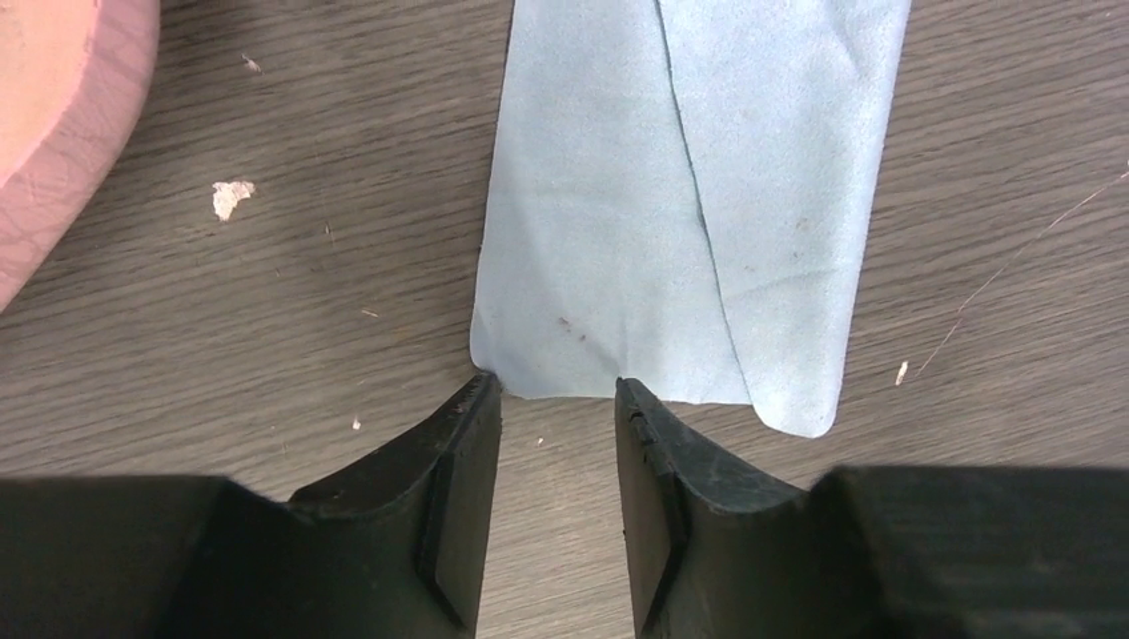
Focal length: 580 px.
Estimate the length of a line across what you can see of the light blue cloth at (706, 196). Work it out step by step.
True size ≈ 9.2 cm
Edge pixels: (493, 167), (867, 219)
Size in the image = √((867 − 493)² + (219 − 167)²) = 378 px
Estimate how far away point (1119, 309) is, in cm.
17.6
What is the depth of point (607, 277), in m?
0.142
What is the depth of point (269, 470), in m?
0.152
